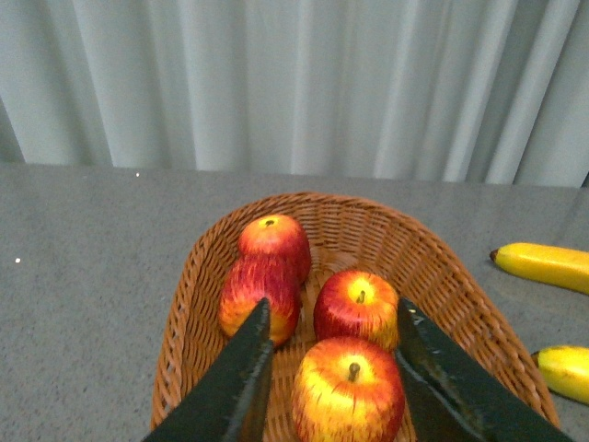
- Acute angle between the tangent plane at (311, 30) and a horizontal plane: 88°
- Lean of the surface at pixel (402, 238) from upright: 27°
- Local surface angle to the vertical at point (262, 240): 69°
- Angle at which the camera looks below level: 31°
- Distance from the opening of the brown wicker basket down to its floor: 5.8 cm
